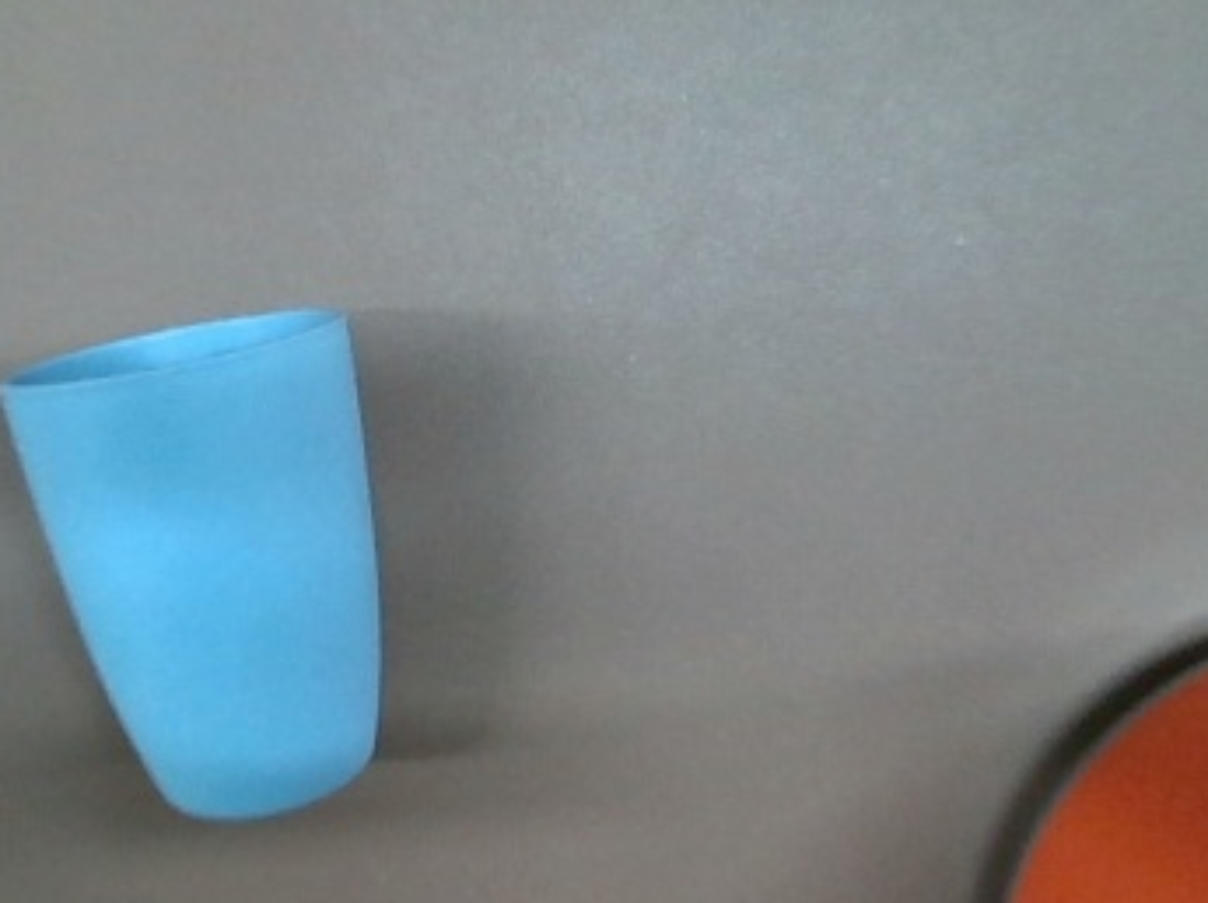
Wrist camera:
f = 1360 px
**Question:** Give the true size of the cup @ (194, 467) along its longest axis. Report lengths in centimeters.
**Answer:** Around 12.0 cm, longest side.

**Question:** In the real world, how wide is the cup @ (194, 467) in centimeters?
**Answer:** Approximately 6.8 cm.

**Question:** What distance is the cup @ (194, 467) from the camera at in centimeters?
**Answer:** Somewhere near 27.4 cm.

